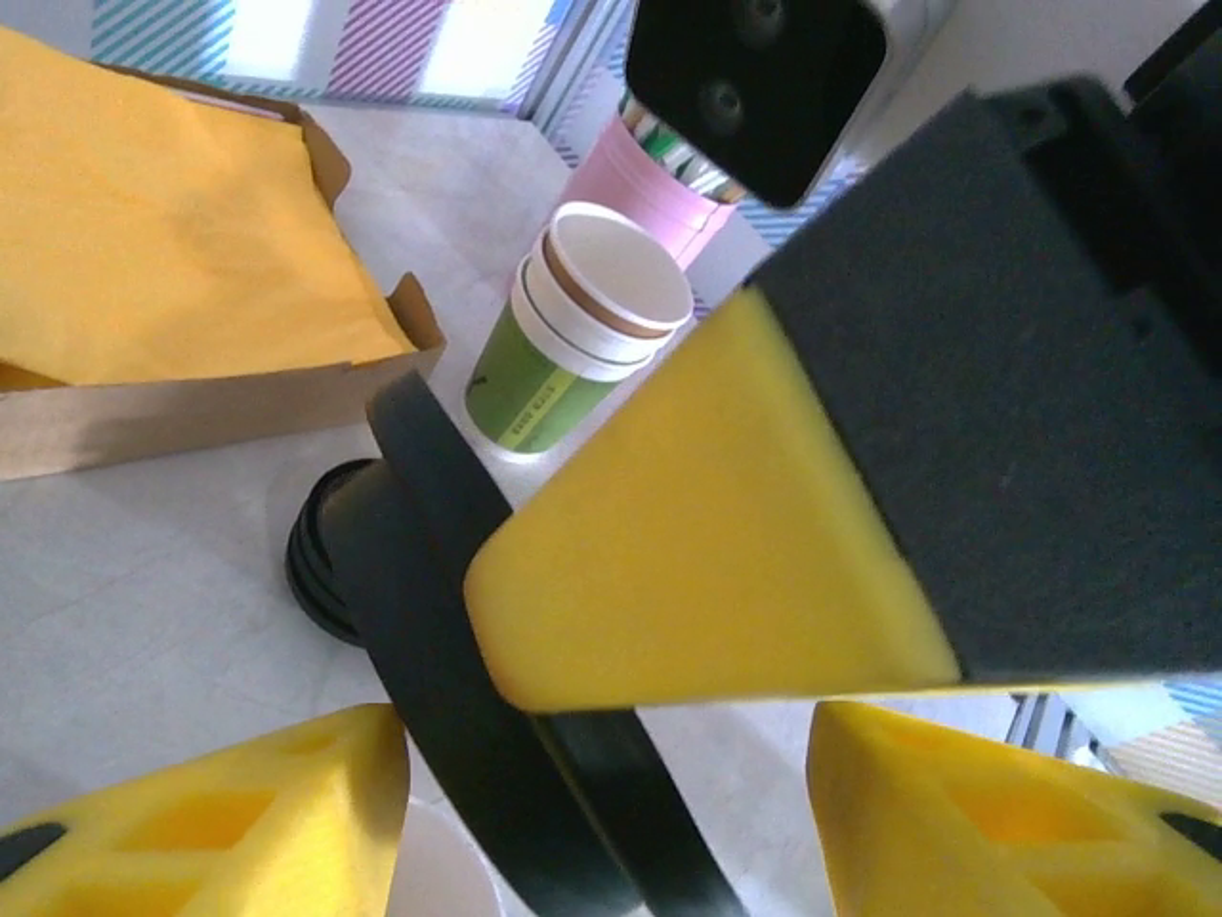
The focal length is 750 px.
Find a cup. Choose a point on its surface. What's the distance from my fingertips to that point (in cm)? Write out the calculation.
Where the fingertips would meet: pixel (606, 744), depth ~ 9.3 cm
Cup: pixel (600, 297), depth ~ 36.2 cm
Forward = object depth - fingertip depth = 36.2 - 9.3 = 26.9 cm
Right of the fingertips ~ -0.1 cm
Down from the fingertips ~ -11.4 cm
Total distance = sqrt(forward**2 + right**2 + down**2) = sqrt(26.9**2 + (-0.1)**2 + (-11.4)**2) = 29.2 cm
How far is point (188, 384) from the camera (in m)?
0.32
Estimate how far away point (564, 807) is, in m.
0.08
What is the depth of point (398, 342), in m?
0.40
